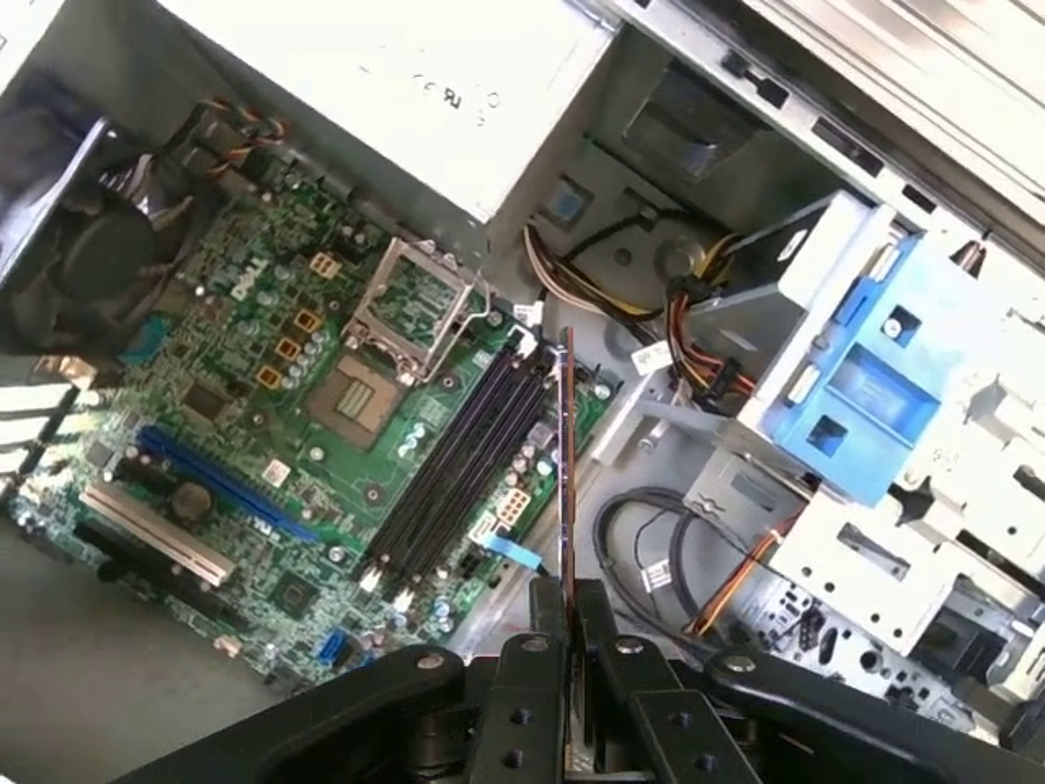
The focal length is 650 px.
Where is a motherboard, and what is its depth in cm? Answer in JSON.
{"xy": [314, 458], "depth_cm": 35.3}
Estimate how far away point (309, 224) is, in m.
0.35
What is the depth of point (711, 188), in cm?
31.2
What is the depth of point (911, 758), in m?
0.08
